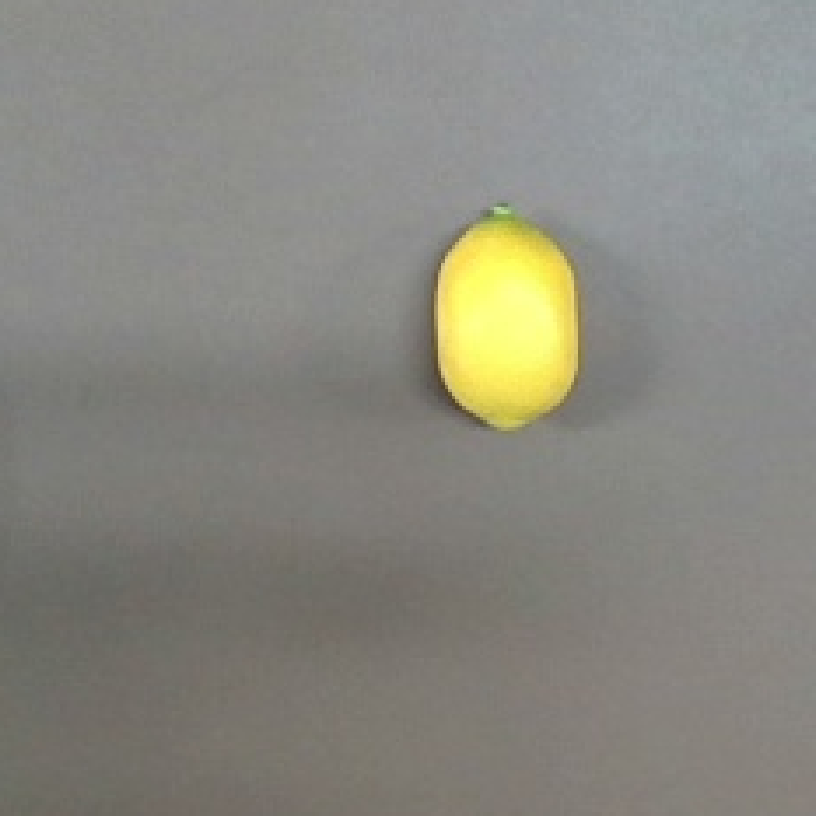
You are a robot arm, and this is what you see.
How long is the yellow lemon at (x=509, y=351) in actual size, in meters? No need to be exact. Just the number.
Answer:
0.09
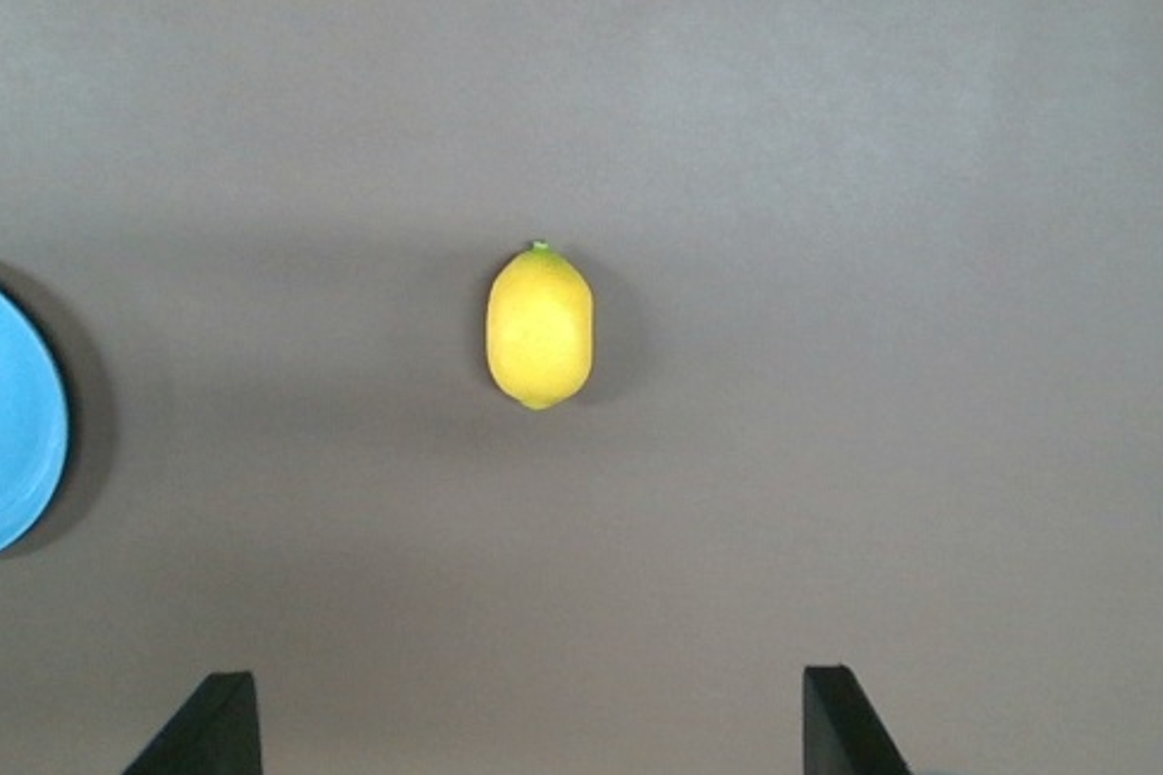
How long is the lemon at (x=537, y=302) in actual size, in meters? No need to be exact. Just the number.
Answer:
0.09
